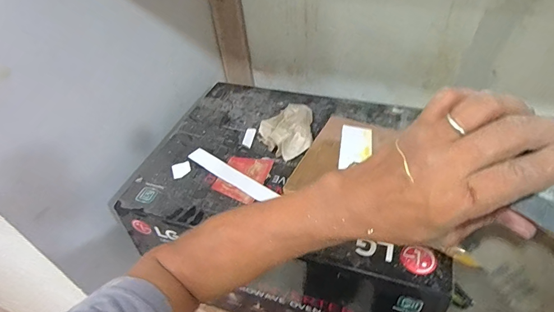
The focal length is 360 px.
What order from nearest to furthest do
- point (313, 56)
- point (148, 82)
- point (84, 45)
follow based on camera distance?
point (84, 45), point (148, 82), point (313, 56)

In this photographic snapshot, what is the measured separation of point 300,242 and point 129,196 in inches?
16.58

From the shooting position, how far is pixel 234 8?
0.874 meters

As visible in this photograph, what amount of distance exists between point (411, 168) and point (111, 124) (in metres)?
0.610

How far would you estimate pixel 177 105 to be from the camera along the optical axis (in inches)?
33.51

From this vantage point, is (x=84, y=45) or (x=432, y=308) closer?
(x=432, y=308)

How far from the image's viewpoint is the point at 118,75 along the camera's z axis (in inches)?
27.20

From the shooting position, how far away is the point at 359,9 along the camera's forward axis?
799 mm

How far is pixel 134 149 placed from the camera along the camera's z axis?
2.470 ft

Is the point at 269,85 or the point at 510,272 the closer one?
the point at 510,272

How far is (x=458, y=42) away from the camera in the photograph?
0.760 metres

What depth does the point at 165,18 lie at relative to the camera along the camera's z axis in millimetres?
769

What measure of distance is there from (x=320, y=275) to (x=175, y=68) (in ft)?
1.825

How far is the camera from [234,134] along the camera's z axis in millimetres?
750

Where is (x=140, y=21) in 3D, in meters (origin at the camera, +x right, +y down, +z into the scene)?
(-0.269, -0.264, 0.712)

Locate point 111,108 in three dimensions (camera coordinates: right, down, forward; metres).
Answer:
(-0.313, -0.091, 0.687)

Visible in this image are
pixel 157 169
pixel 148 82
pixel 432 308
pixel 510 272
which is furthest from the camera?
pixel 148 82

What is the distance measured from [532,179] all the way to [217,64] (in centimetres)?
85.6

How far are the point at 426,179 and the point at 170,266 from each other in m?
0.269

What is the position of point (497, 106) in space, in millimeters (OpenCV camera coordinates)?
(136, -30, 224)

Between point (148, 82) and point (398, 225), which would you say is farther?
point (148, 82)

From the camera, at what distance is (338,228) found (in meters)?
0.291

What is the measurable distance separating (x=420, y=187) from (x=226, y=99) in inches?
26.28
